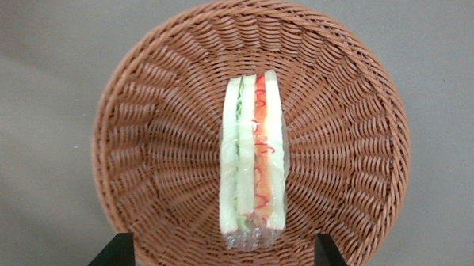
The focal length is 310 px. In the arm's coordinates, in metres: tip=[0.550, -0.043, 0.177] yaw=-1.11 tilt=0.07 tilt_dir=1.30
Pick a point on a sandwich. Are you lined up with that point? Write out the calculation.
Sandwich: pixel (253, 164)
Going straight down, the gripper lands at: (235, 206)
Gap right in the image ≈ 0.012 m
Gap up in the image ≈ 0.025 m
Image right, in the arm's axes = (cos(yaw), sin(yaw)) = (cos(-1.11), sin(-1.11)) = (0.445, -0.896)
Image up, in the arm's axes = (-sin(yaw), cos(yaw)) = (0.896, 0.445)
Move = gap right * image right + gap up * image up = 0.012 * (0.445, -0.896) + 0.025 * (0.896, 0.445) = (0.028, 0.000) m
New position = tip + move = (0.550, -0.043) + (0.028, 0.000) = (0.578, -0.043) m
Length of the move = sqrt(0.028^2 + 0.000^2) = 0.028 m
Lined up (within 0.02 m)? 0.028 >= 0.02, so no
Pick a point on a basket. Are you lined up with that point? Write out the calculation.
Basket: pixel (160, 145)
Going straight down, the gripper lands at: (235, 206)
Gap right in the image ≈ -0.089 m
Gap up in the image ≈ 0.027 m
Image right, in the arm's axes = (cos(yaw), sin(yaw)) = (cos(-1.11), sin(-1.11)) = (0.445, -0.896)
Image up, in the arm's axes = (-sin(yaw), cos(yaw)) = (0.896, 0.445)
Move = gap right * image right + gap up * image up = -0.089 * (0.445, -0.896) + 0.027 * (0.896, 0.445) = (-0.015, 0.092) m
New position = tip + move = (0.550, -0.043) + (-0.015, 0.092) = (0.535, 0.049) m
Length of the move = sqrt((-0.015)^2 + 0.092^2) = 0.093 m
Lined up (within 0.02 m)? 0.093 >= 0.02, so no
